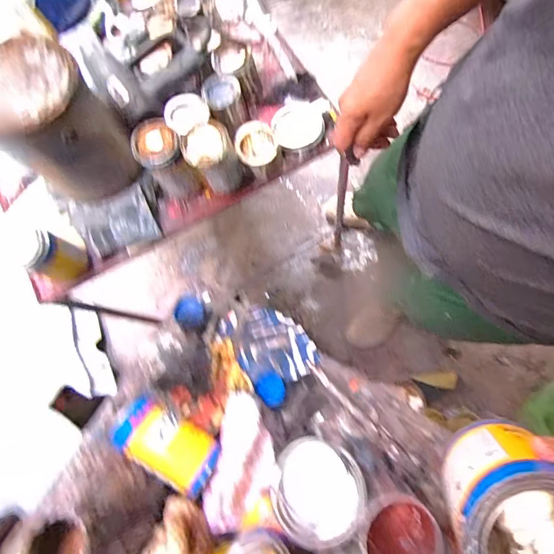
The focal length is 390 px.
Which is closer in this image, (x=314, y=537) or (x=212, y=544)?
(x=314, y=537)

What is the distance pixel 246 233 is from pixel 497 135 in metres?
1.238

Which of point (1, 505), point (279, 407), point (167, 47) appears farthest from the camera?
point (1, 505)

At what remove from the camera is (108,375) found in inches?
50.52

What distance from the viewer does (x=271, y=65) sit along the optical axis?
2.469 ft

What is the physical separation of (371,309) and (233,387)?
86.7 cm

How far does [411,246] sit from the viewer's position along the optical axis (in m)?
0.531

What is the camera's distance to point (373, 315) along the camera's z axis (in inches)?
52.76

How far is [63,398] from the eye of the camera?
3.660 ft

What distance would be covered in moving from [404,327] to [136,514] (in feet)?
3.373

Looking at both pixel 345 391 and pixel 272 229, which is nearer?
pixel 345 391

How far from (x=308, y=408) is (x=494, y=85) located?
0.494 metres

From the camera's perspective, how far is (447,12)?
362mm

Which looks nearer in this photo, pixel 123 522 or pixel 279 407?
pixel 123 522

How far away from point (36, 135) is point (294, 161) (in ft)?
1.249

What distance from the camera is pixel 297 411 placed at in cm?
60.4

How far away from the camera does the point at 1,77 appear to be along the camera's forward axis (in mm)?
542

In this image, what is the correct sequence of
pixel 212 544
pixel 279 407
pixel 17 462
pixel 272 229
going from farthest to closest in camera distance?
pixel 272 229 > pixel 17 462 > pixel 279 407 > pixel 212 544

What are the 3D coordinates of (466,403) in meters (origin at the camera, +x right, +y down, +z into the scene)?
(0.604, 0.397, 1.221)

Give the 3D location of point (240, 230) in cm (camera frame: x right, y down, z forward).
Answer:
(-12.9, -17.8, 146.9)

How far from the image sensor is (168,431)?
53.5 centimetres

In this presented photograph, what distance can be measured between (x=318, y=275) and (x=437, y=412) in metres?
0.563

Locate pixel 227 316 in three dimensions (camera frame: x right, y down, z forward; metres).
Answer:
(-0.074, 0.059, 0.628)
